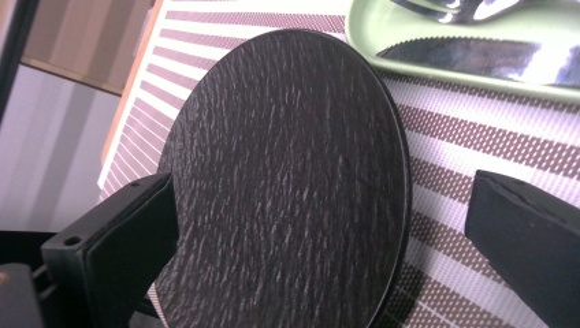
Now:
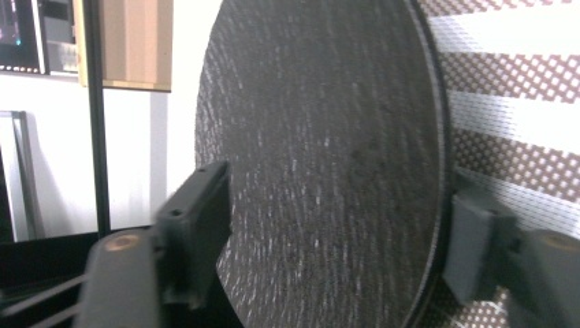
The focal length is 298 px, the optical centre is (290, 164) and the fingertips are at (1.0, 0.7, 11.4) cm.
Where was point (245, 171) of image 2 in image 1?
[211, 200]
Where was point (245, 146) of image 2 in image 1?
[217, 177]
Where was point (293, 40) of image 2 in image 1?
[291, 106]
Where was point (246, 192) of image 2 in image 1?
[208, 219]
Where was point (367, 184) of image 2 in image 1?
[337, 232]
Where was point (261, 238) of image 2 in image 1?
[217, 265]
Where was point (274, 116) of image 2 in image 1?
[255, 159]
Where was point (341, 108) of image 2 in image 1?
[324, 171]
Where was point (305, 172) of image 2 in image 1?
[279, 213]
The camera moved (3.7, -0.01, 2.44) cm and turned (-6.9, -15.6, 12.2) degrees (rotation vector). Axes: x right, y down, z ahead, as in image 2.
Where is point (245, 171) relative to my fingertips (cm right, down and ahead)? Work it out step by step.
Same point in image 1: (211, 200)
Lens distortion: small
Without the rotation = (211, 200) rotated by (6.9, 15.6, -12.2) degrees = (299, 170)
Disparity in x = 299 - 245 = 54 px
Pixels from centre = 299 - 290 = 9 px
Depth = (focal length * move right - pixels from centre * move ahead) / disparity = (298 * 3.7 - 9 * 2.44) / 54 = (1102.6 - 21.96) / 54 = 1080.64 / 54 = 20.0 cm
Right of the camera = (x - centre x) * depth / focal length = (245 - 290) * 20.0 / 298 = -3.0 cm
Down from the camera = (y - centre y) * depth / focal length = (171 - 164) * 20.0 / 298 = 0.5 cm
From the fingertips = (right, down, depth) - fingertips = (-3.0, 0.5, 20.0) - (1.0, 0.7, 11.4) = (-4.0, -0.2, 8.6) cm
Between the fingers? no
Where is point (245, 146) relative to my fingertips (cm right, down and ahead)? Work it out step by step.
Same point in image 1: (217, 177)
Lens distortion: small
Without the rotation = (217, 177) rotated by (6.9, 15.6, -12.2) degrees = (300, 147)
Disparity in x = 300 - 245 = 55 px
Pixels from centre = 300 - 290 = 10 px
Depth = (focal length * move right - pixels from centre * move ahead) / disparity = (298 * 3.7 - 10 * 2.44) / 55 = (1102.6 - 24.4) / 55 = 1078.2 / 55 = 19.6 cm
Right of the camera = (x - centre x) * depth / focal length = (245 - 290) * 19.6 / 298 = -3.0 cm
Down from the camera = (y - centre y) * depth / focal length = (146 - 164) * 19.6 / 298 = -1.2 cm
From the fingertips = (right, down, depth) - fingertips = (-3.0, -1.2, 19.6) - (1.0, 0.7, 11.4) = (-4.0, -1.9, 8.2) cm
Between the fingers? no
